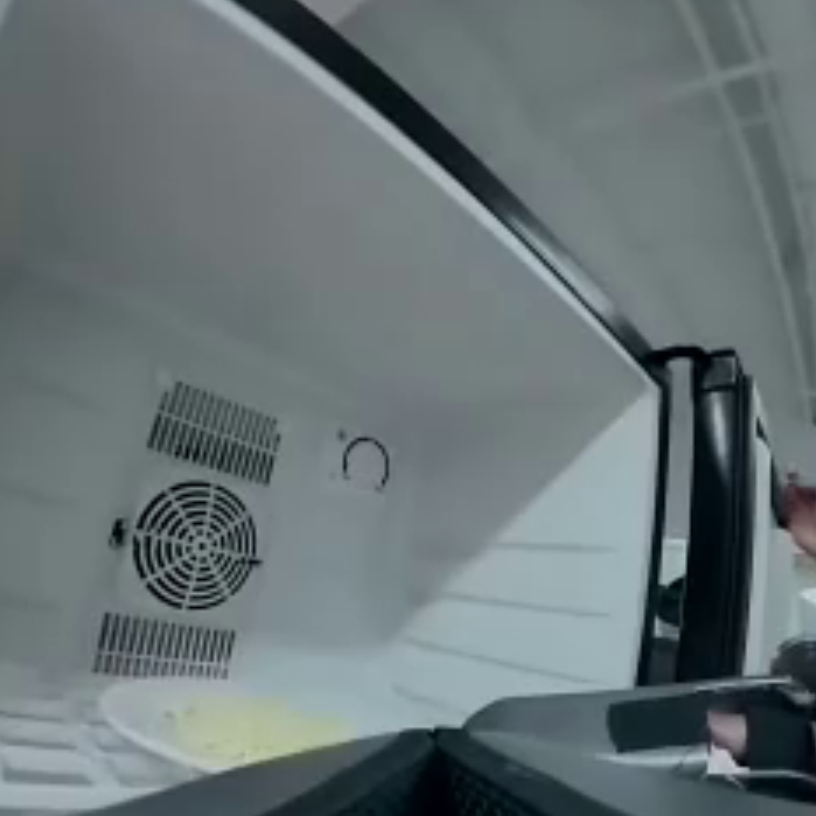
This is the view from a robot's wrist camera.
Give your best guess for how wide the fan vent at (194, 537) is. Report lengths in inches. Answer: 3.1 in
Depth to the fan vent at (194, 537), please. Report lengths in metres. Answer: 0.309 m
